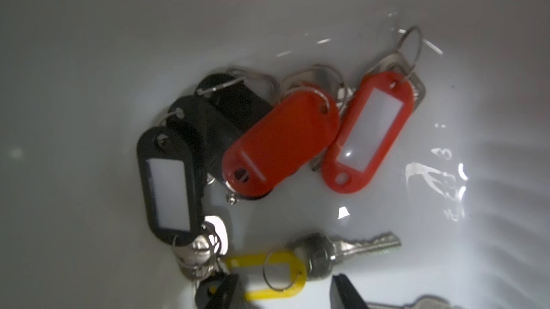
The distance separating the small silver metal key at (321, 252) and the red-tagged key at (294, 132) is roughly 56mm.
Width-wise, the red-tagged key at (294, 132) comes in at 23mm.
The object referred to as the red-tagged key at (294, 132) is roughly 51mm long.
